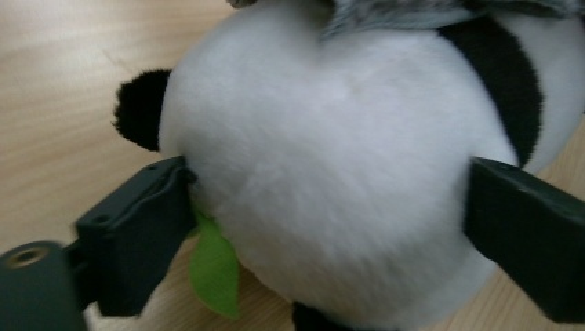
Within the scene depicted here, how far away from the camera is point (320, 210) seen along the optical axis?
78 millimetres

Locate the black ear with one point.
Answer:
[140,109]

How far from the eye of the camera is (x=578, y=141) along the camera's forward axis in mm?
347

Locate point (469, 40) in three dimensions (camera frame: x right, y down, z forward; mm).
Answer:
(63, -45, 106)

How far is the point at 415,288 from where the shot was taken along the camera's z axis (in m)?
0.095

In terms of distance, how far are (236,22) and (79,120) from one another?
120 mm

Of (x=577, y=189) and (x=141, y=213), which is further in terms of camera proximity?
(x=577, y=189)

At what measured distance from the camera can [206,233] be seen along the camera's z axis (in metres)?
0.100

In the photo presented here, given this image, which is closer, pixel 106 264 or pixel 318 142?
pixel 106 264

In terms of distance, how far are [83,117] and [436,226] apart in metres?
0.180

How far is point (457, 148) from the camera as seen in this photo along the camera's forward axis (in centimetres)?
9.4

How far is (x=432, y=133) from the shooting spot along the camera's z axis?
0.093 m

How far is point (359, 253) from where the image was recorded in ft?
0.284

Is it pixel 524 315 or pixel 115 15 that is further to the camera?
pixel 115 15

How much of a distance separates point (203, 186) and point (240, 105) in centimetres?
2.7

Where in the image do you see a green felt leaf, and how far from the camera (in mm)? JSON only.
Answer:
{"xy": [214, 266], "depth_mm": 101}

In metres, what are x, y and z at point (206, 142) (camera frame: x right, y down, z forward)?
(-0.025, -0.007, 0.088)

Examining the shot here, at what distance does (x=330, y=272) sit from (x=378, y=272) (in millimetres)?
17

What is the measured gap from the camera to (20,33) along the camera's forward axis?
0.595 ft
